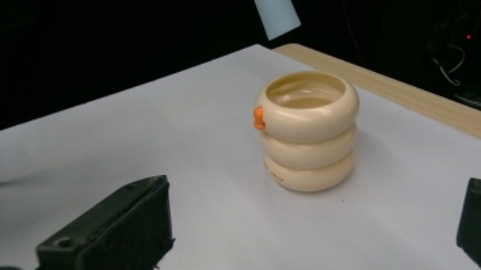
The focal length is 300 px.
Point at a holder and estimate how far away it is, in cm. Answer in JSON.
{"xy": [309, 132], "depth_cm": 26.0}
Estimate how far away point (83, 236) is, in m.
0.06
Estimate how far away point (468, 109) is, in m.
0.44
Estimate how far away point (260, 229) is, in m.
0.29
